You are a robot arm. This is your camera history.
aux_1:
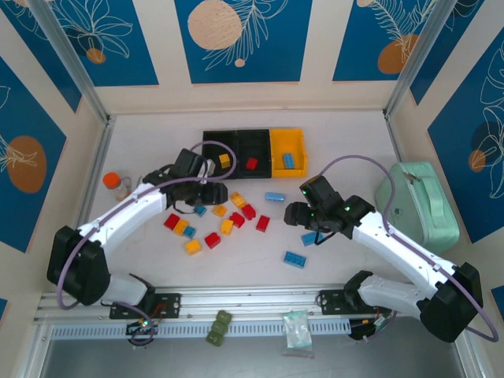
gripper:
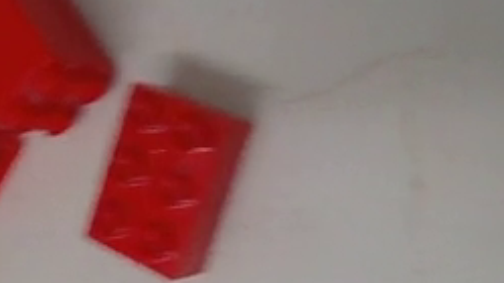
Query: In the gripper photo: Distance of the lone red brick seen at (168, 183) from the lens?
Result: 0.218 meters.
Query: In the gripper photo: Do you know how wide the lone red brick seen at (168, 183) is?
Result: 0.034 meters.
